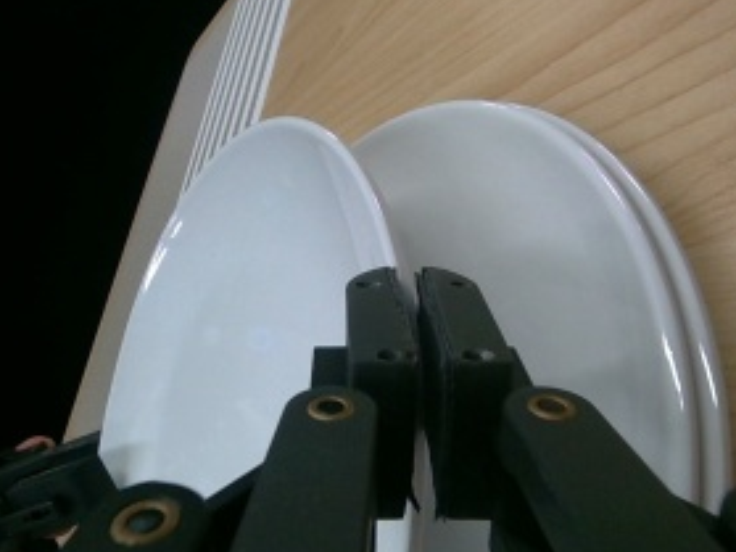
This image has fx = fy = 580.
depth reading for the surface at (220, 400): 22.1 cm
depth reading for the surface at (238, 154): 20.9 cm
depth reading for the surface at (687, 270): 9.8 cm
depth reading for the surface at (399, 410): 7.7 cm
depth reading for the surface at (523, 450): 6.5 cm
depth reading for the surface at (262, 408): 20.2 cm
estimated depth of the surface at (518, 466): 6.7 cm
